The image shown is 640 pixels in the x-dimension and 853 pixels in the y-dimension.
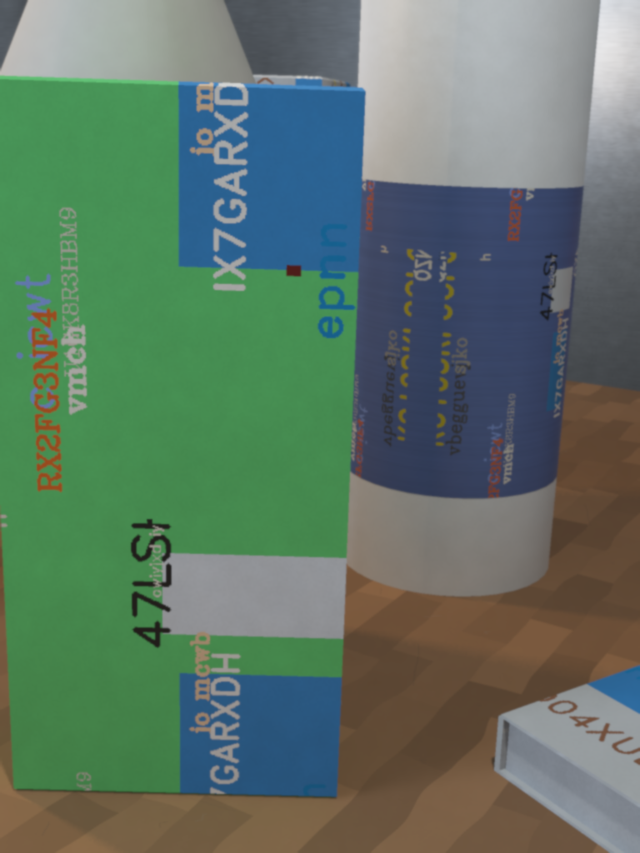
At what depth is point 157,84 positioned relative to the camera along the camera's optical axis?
252mm

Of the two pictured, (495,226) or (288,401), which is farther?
(495,226)

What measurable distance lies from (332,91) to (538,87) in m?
0.157

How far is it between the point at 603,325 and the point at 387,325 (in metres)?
2.353

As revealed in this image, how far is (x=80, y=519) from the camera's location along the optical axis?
0.280m

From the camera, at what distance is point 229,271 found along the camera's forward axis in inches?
10.39

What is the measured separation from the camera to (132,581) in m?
0.285

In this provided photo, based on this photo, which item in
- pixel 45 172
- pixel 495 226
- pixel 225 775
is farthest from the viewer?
pixel 495 226

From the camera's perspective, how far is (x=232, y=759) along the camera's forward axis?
0.299m

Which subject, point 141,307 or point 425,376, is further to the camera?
point 425,376

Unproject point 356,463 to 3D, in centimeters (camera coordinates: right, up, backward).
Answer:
(1.4, -1.5, -44.4)

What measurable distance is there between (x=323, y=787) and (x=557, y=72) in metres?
0.249

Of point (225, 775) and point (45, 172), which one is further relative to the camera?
point (225, 775)

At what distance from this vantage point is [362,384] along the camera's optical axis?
434 millimetres

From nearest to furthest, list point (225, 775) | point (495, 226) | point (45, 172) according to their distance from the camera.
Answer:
point (45, 172) → point (225, 775) → point (495, 226)

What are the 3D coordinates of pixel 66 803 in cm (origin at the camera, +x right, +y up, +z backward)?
(-6.7, -10.0, -29.7)

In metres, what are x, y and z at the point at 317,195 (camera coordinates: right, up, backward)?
(0.000, 0.053, -0.259)

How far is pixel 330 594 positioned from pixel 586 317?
2493mm

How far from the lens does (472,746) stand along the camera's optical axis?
33.0 cm

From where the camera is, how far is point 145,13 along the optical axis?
305 millimetres

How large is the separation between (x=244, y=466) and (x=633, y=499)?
1.070 feet

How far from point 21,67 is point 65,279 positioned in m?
0.083

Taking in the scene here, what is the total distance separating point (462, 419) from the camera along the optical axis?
41.4 centimetres
